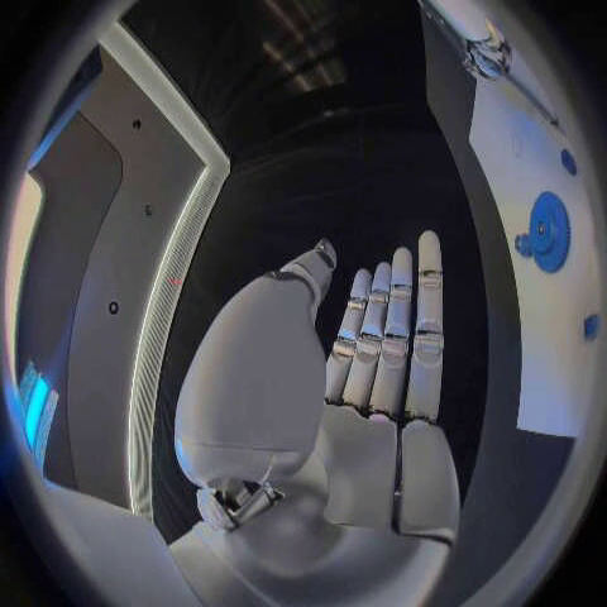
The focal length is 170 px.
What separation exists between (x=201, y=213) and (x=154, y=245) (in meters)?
0.512

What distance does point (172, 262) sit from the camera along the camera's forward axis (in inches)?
48.97

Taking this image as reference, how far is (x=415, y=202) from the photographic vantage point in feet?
1.886

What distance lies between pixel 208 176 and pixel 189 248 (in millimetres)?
653

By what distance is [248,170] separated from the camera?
4.333 ft

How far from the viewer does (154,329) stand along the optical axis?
3.715ft

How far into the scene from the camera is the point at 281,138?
1158 millimetres

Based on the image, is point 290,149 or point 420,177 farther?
point 290,149

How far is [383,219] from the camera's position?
62.6cm

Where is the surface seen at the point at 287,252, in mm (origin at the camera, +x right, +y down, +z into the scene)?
(-86, -195, 801)

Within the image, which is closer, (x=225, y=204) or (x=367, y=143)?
(x=367, y=143)

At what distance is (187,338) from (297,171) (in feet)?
3.800

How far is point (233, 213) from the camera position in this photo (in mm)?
1180

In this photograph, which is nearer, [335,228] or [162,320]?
[335,228]

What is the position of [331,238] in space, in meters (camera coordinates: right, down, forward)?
(0.113, -0.224, 0.713)

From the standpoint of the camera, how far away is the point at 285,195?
0.946 meters

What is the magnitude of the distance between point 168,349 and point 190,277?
51.4 centimetres
